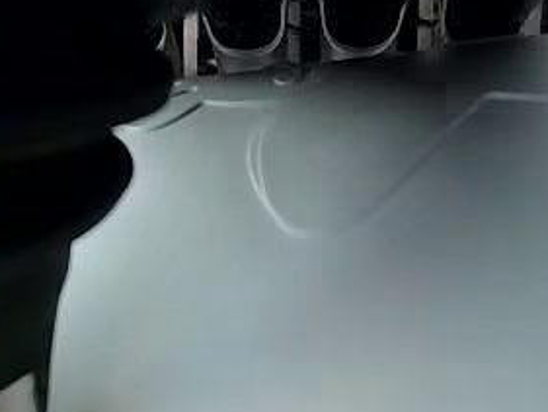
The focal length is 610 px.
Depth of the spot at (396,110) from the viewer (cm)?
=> 9.1 cm.
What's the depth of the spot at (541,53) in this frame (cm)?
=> 9.1 cm.
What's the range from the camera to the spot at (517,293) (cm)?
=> 8.3 cm.
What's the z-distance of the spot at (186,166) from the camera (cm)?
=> 9.7 cm.
